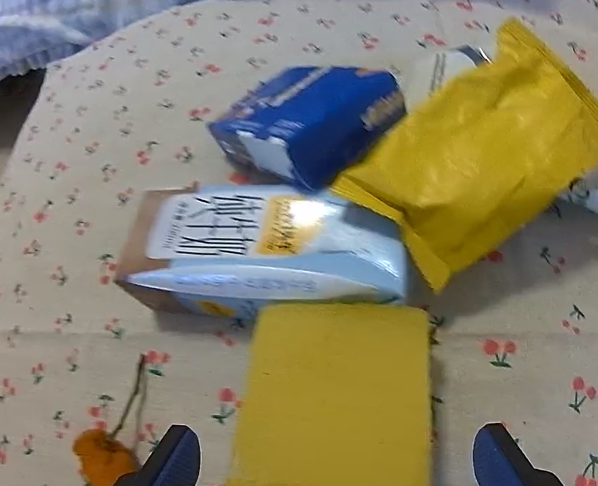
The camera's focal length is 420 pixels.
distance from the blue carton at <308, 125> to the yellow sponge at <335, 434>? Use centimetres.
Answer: 11.0 centimetres
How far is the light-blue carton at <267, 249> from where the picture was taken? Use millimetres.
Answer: 160 millimetres
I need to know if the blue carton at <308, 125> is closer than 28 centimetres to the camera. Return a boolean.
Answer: true
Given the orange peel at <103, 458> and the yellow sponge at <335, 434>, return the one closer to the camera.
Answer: the yellow sponge
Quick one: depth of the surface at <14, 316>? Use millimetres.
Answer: 224 millimetres
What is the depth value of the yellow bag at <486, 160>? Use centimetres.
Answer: 14.1 centimetres
